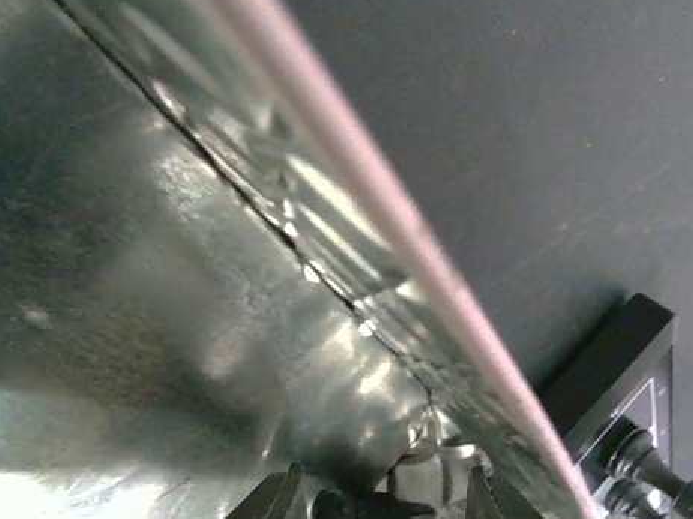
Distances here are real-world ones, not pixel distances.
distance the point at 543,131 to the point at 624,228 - 0.05 meters.
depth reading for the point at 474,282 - 0.12 meters.
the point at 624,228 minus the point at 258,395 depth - 0.05 meters.
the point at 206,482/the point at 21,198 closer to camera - The point at 21,198.
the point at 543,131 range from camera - 0.11 meters.
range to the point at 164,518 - 0.10 meters.
